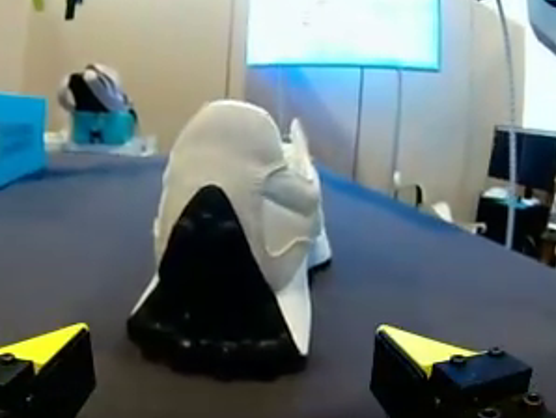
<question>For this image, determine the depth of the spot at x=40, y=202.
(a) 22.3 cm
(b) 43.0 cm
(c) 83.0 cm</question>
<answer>b</answer>
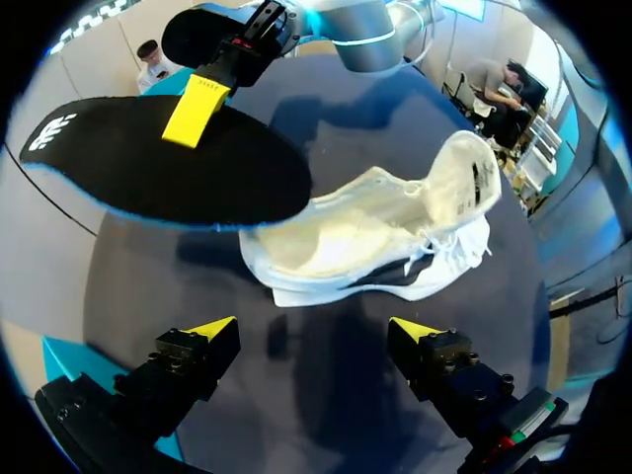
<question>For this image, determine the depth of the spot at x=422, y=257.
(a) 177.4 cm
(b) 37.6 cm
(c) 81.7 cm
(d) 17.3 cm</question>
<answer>d</answer>
